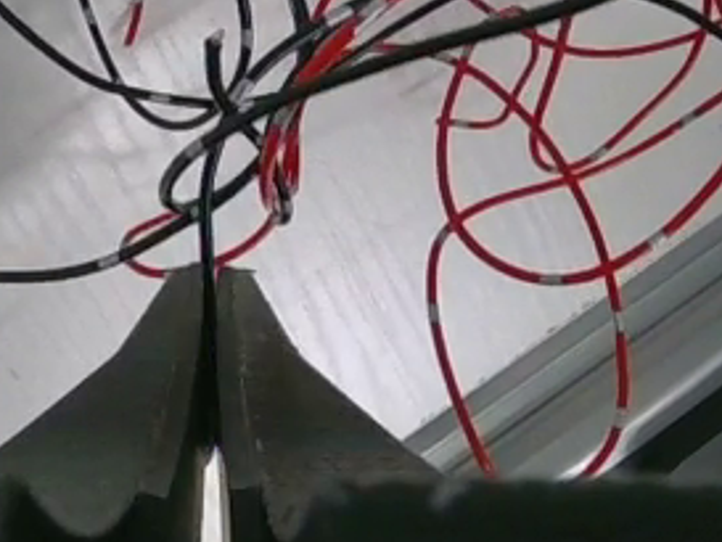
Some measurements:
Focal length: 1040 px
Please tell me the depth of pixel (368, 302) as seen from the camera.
Seen from the camera, pixel (368, 302) lies at a depth of 9 in.

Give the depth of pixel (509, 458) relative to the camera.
Relative to the camera, pixel (509, 458) sits at a depth of 10 in.

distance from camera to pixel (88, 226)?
Pixel (88, 226) lies at roughly 7 in from the camera.

